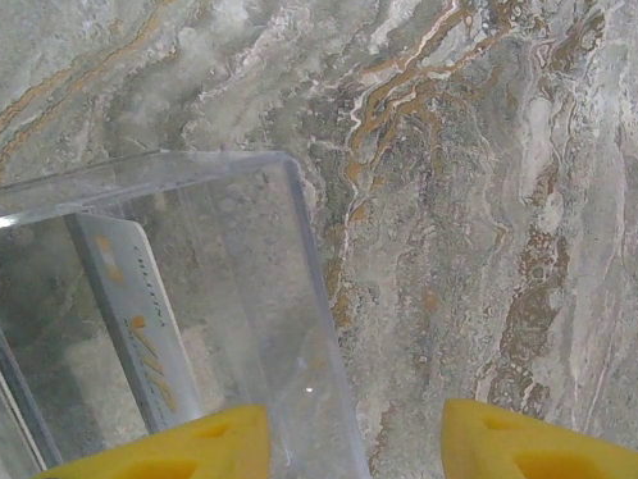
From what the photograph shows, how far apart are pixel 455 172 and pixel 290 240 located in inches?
2.66

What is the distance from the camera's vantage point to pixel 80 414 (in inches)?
6.47

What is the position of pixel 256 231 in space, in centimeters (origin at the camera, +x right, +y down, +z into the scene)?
(-2.0, -0.3, 16.8)

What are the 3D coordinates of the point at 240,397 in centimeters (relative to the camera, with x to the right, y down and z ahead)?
(-2.8, 5.6, 18.0)

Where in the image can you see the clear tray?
(304, 249)

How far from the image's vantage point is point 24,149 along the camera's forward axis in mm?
143

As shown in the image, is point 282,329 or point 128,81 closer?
point 128,81

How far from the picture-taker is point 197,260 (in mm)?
164

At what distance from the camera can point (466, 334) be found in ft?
0.670

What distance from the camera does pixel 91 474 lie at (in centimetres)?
6.8

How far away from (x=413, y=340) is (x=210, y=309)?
0.262 ft

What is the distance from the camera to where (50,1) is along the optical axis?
0.449ft

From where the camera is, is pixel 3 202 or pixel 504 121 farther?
pixel 504 121

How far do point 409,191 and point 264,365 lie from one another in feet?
0.267

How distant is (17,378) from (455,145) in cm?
16.3

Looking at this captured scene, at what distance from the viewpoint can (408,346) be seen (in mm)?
197

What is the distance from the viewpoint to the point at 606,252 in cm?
21.8

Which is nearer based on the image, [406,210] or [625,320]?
[406,210]
